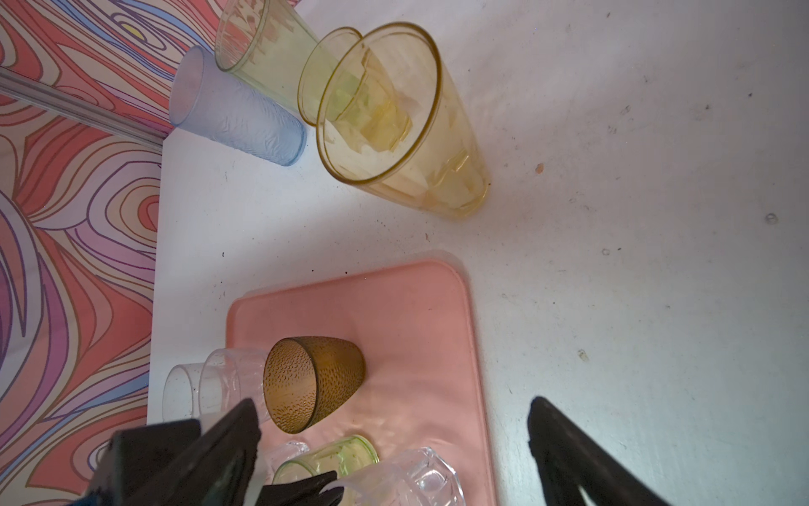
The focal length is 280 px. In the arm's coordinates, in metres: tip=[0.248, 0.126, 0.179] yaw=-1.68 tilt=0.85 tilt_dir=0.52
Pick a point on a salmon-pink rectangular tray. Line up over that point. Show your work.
Salmon-pink rectangular tray: pixel (400, 310)
Spot straight below the gripper: (499, 351)
Offset right in the image ≈ -0.092 m
Offset up in the image ≈ 0.032 m
Image right, in the arm's axes = (cos(yaw), sin(yaw)) = (cos(-1.68), sin(-1.68)) = (-0.109, -0.994)
Image up, in the arm's axes = (-sin(yaw), cos(yaw)) = (0.994, -0.109)
Move = offset right × image right + offset up × image up = -0.092 × (-0.109, -0.994) + 0.032 × (0.994, -0.109) = (0.042, 0.088) m
Goal = tip + move = (0.248, 0.126) + (0.042, 0.088) = (0.290, 0.214) m
Distance to move = √(0.042² + 0.088²) = 0.098 m
Lined up to begin with (within 0.02 m)? 0.098 ≥ 0.02, so no
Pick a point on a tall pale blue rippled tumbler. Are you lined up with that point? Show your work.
Tall pale blue rippled tumbler: pixel (217, 108)
Spot straight below the gripper: (499, 351)
Offset right in the image ≈ -0.241 m
Offset up in the image ≈ 0.230 m
Image right, in the arm's axes = (cos(yaw), sin(yaw)) = (cos(-1.68), sin(-1.68)) = (-0.109, -0.994)
Image up, in the arm's axes = (-sin(yaw), cos(yaw)) = (0.994, -0.109)
Move = offset right × image right + offset up × image up = -0.241 × (-0.109, -0.994) + 0.230 × (0.994, -0.109) = (0.255, 0.214) m
Goal = tip + move = (0.248, 0.126) + (0.255, 0.214) = (0.503, 0.340) m
Distance to move = √(0.255² + 0.214²) = 0.333 m
Lined up (within 0.02 m)? 0.333 ≥ 0.02, so no
